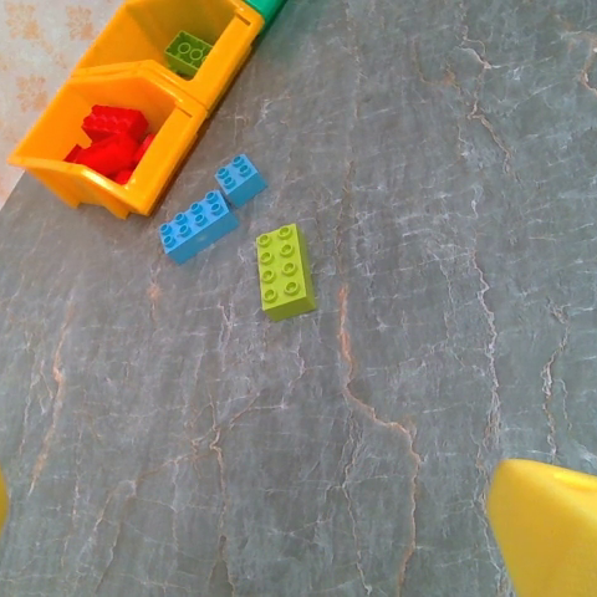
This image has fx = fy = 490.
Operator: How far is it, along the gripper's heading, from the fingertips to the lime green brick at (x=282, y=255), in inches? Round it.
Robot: 10
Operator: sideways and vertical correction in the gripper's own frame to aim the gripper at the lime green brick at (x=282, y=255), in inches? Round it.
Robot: 1 right, then 2 down
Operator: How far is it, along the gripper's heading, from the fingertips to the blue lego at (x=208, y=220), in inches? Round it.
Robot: 12
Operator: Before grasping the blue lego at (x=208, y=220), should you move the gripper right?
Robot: No
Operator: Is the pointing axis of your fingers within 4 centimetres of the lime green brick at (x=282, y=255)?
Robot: No
